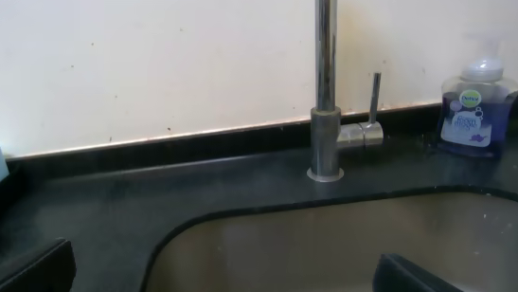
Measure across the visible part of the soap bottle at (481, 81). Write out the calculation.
True span ≈ 16.2 cm
Endpoints: (462, 153), (494, 38)
Apparent span = sqrt((494 - 462)^2 + (153 - 38)^2) = 119 px
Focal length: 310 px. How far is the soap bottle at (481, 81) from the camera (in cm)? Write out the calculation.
Depth = focal length * true span / apparent span = 310 * 16.2 / 119 = 42.2 cm
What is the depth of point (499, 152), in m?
0.416
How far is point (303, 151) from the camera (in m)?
0.509
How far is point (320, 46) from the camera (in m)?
0.360
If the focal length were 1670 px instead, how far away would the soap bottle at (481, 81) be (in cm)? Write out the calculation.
Depth = focal length * true span / apparent span = 1670 * 16.2 / 119 = 227.3 cm
